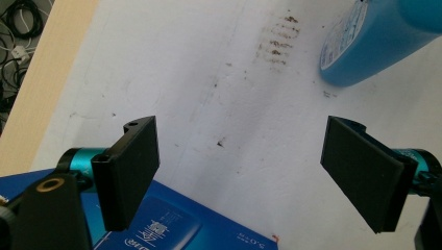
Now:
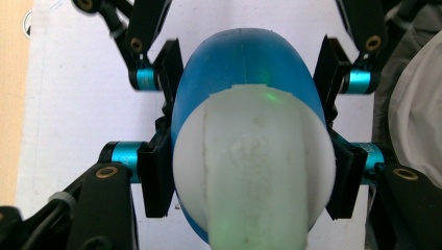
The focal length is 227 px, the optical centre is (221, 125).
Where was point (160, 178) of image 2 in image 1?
on the gripper
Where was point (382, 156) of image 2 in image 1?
on the gripper
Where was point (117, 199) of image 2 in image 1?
on the gripper
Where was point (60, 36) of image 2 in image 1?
out of view
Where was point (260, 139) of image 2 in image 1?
out of view
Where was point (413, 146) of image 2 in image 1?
out of view
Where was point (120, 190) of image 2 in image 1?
on the gripper
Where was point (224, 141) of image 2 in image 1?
out of view
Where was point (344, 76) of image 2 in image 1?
moved
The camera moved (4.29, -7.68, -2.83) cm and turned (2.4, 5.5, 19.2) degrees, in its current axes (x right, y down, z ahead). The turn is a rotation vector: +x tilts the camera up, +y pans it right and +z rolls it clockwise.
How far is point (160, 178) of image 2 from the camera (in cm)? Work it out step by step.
Match in image 1: it moves with the camera, so can't triangulate
Depth ≈ 7.8 cm
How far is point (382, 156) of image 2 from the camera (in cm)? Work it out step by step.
Match in image 1: it moves with the camera, so can't triangulate
Depth ≈ 7.6 cm
